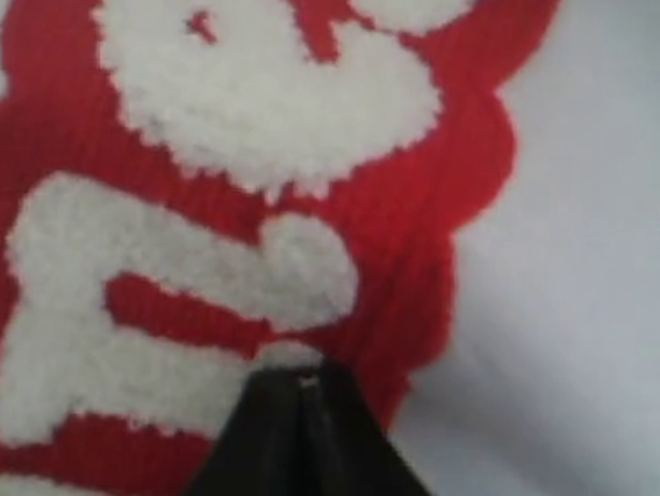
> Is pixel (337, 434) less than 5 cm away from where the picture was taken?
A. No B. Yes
A
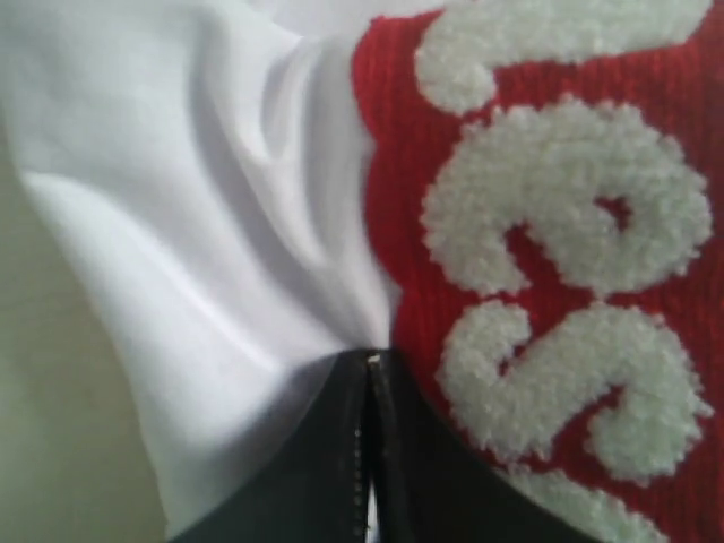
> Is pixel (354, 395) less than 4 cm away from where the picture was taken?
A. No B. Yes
A
